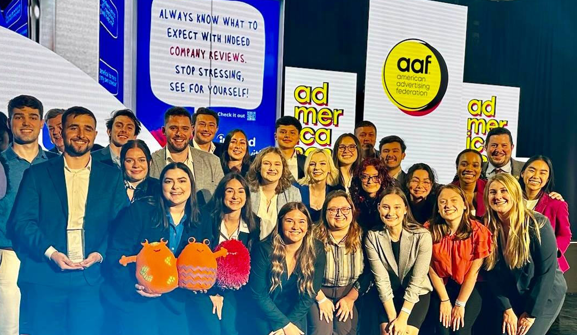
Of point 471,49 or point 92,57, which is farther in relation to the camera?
point 471,49

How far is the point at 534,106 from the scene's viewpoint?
22.9ft

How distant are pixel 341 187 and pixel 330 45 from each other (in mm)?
2301

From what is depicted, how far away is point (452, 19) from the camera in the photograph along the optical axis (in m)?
5.18

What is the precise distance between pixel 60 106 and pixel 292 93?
2.28m

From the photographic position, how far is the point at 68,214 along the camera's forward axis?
3177 millimetres

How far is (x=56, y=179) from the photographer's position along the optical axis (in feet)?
10.3

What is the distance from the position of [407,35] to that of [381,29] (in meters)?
0.22

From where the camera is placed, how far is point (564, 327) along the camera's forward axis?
5.65 metres

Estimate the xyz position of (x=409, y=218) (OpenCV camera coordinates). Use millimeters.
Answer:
(701, 296, 3588)

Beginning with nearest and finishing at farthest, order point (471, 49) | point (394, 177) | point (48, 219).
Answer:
point (48, 219)
point (394, 177)
point (471, 49)

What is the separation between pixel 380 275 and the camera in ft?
11.6

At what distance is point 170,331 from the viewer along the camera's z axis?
3232 millimetres

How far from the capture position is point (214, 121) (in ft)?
12.2

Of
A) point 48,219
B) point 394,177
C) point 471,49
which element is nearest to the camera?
point 48,219

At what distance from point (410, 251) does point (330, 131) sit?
1.96 metres

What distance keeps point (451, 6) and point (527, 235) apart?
90.7 inches

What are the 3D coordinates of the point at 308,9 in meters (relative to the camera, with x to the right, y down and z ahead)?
(0.18, -1.44, 5.69)

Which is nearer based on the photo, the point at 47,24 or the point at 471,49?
the point at 47,24

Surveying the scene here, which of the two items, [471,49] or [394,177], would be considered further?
[471,49]

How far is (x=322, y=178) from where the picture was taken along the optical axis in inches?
147

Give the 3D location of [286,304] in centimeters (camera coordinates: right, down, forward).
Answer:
(-1, 77, 344)

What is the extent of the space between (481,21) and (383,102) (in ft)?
6.23
